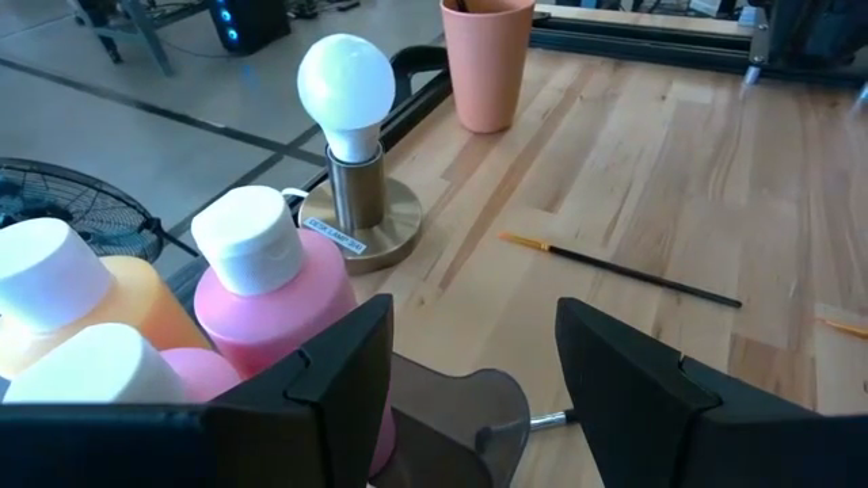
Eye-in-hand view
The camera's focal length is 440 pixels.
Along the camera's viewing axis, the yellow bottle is 126mm out.
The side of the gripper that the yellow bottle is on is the left.
